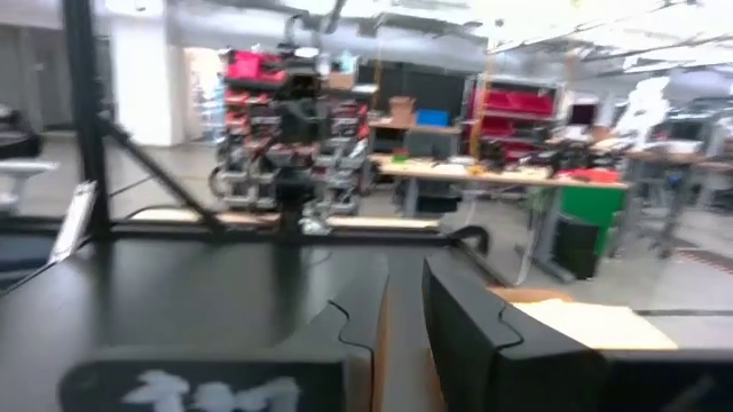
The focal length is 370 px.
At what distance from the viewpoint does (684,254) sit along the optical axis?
11.085ft

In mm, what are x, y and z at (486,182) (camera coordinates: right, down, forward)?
(723, -155, 2275)

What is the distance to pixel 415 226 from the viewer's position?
0.887 m

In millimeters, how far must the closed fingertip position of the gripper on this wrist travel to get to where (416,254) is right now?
657

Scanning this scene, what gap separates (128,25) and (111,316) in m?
5.283

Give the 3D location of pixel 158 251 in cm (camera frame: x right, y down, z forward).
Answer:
(-37.6, 7.8, 66.2)

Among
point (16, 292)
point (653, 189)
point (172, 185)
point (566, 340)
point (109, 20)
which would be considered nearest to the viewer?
point (566, 340)

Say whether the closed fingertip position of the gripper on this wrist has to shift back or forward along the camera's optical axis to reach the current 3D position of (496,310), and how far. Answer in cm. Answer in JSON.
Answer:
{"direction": "back", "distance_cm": 3.9}

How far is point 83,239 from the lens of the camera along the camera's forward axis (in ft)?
2.203

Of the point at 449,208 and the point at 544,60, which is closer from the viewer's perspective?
the point at 449,208

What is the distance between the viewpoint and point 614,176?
8.009ft

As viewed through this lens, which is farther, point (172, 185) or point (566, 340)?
point (172, 185)

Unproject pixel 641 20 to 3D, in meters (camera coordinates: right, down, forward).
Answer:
(2.917, -2.002, 3.914)

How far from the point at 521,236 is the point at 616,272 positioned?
2.551 ft

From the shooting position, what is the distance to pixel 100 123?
65.1cm

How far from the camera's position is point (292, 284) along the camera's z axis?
1.923 ft

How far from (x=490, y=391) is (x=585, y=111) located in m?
3.999

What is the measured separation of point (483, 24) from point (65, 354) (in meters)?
4.831

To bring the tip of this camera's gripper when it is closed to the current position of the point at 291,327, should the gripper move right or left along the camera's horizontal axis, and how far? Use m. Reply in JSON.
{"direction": "left", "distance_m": 0.109}

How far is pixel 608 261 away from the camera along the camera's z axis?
3047mm

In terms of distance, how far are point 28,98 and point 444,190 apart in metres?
4.723

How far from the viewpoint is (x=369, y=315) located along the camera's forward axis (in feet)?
0.226

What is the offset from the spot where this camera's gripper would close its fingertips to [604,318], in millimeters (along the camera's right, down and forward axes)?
(226, 93, 259)

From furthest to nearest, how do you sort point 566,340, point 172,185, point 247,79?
point 247,79
point 172,185
point 566,340

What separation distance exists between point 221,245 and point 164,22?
16.285 ft

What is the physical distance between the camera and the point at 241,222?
2.571ft

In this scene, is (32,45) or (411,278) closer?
(411,278)
